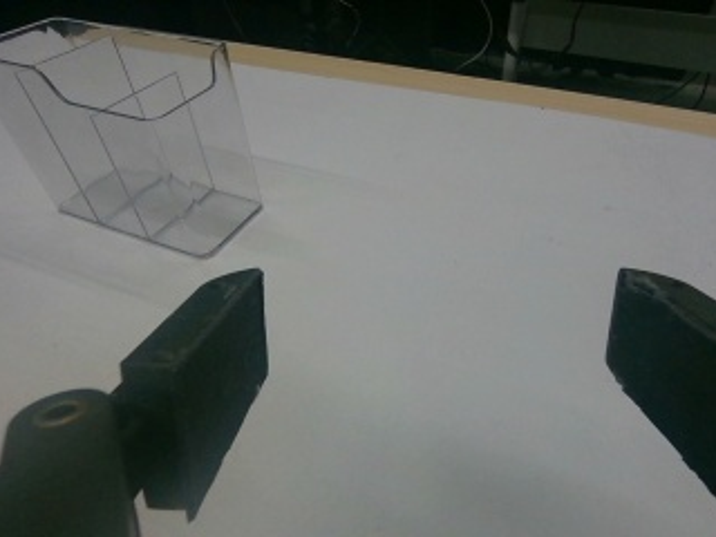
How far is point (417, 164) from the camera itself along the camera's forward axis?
1.125 ft

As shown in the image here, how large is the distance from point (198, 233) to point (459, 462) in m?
0.19

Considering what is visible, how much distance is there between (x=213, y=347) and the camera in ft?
0.25

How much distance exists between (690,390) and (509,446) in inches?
5.13

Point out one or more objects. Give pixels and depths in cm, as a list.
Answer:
- organizer (115, 135): 24.1 cm

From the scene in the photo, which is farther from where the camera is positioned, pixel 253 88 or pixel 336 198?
pixel 253 88

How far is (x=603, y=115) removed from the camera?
16.43 inches

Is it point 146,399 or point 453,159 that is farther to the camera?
point 453,159

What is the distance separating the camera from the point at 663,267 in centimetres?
25.6

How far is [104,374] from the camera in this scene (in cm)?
23.1

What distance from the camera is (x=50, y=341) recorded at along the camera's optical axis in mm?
248

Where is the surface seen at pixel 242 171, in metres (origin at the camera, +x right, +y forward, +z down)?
(-0.067, 0.289, -0.057)

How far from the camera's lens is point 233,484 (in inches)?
7.46

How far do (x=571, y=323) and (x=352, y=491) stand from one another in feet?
0.43

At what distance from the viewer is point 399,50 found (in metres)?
1.81

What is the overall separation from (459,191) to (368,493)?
0.20 m

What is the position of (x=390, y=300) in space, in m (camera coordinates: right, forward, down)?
(0.017, 0.252, 0.017)

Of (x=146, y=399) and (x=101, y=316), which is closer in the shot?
(x=146, y=399)
